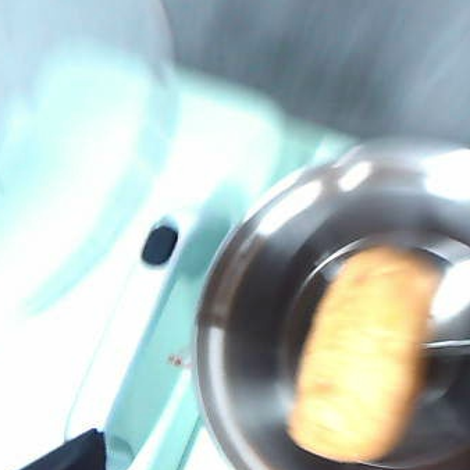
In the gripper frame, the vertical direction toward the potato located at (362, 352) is down.
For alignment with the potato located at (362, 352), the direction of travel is right.
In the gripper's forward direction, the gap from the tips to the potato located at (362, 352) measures 12.4 centimeters.
